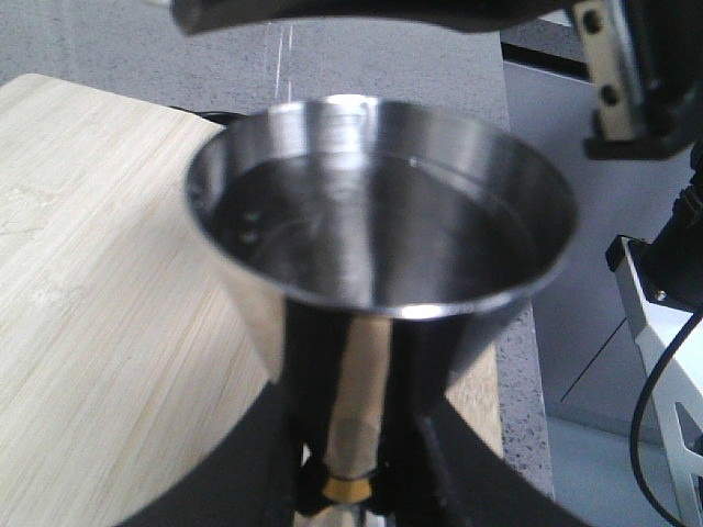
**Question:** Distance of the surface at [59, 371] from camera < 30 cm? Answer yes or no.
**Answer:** yes

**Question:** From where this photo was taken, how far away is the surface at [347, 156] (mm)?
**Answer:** 89

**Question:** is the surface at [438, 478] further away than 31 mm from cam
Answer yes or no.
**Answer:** yes

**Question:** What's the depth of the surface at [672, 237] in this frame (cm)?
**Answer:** 44.7

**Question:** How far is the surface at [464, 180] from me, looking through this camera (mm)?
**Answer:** 89

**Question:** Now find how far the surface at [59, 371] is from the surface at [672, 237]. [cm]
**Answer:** 44.9

